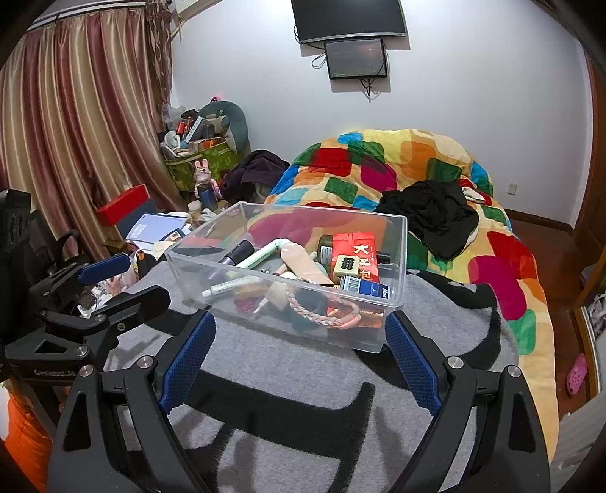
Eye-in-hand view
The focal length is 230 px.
Question: Give the pixel coordinates of a red packet. If something is missing from the image, reply "n/a".
Answer: (358, 252)

Question: Work out how far pixel (463, 243) is from pixel (380, 436).
Answer: roughly 51.5 cm

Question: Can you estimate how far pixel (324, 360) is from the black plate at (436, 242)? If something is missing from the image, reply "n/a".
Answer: n/a

Question: what depth is pixel (497, 211) at
Answer: roughly 54.4 cm

